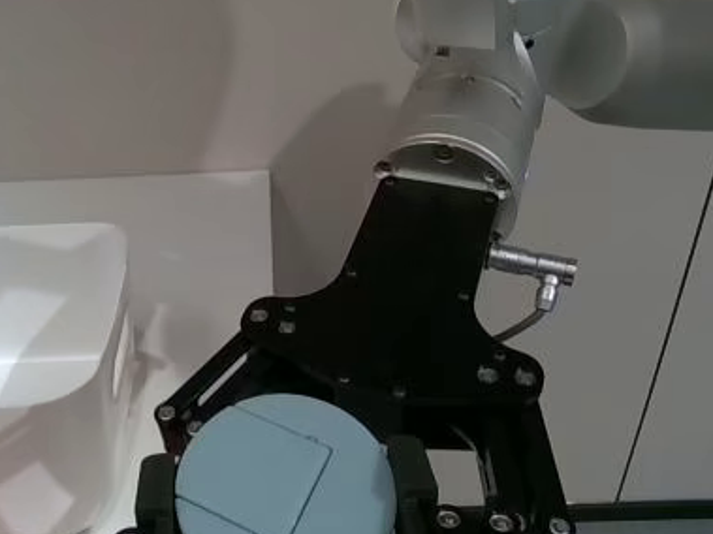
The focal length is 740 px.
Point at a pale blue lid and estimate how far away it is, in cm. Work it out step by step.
Pixel: (285, 497)
Endpoints: (177, 512), (394, 512)
Span in pixels = 394 − 177 = 217 px
True span ≈ 4.9 cm
Distance from the camera = focal length × true span ÷ span in pixels = 740 × 4.9 ÷ 217 = 16.7 cm
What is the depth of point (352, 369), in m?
0.21
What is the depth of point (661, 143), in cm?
84.6
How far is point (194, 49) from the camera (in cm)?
78.2
